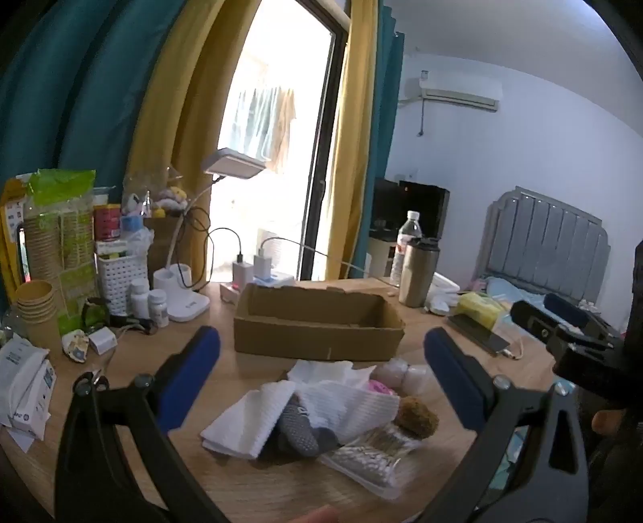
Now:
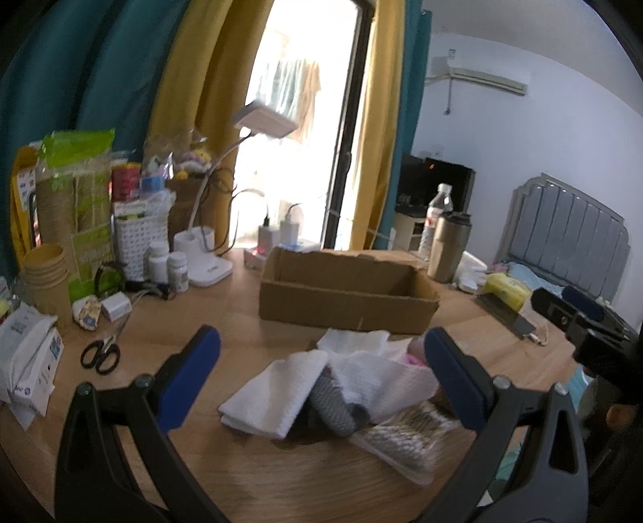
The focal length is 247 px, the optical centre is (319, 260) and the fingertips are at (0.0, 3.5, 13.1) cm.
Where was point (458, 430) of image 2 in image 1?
[424, 448]
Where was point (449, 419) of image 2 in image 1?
[413, 438]
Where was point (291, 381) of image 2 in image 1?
[262, 409]
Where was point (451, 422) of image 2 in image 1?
[416, 441]
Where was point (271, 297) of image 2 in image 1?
[244, 332]
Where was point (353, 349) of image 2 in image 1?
[320, 378]
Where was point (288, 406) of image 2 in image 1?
[259, 431]
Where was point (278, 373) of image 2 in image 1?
[252, 402]
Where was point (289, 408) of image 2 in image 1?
[260, 433]
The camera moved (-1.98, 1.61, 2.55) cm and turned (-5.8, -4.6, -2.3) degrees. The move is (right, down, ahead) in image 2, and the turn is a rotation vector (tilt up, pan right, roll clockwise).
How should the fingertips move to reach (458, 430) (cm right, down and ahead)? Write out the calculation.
In image 1: (424, 448)
Lens distortion: too large to triangulate
Depth ~ 19.2 cm
Right of the camera ~ 15.4 cm
Down from the camera ~ 18.9 cm
Offset = (right, down, depth) - fingertips = (15.4, 18.9, 19.2) - (0.0, 3.5, 13.1) = (15.4, 15.4, 6.1) cm
Is that point where the fingertips would close? no
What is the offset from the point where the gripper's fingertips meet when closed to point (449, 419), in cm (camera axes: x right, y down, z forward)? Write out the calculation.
In image 1: (413, 438)
Lens distortion: too large to triangulate
Depth ~ 18.1 cm
Right of the camera ~ 12.8 cm
Down from the camera ~ 15.7 cm
Offset = (right, down, depth) - fingertips = (12.8, 15.7, 18.1) - (0.0, 3.5, 13.1) = (12.8, 12.2, 5.0) cm
Is that point where the fingertips would close? no
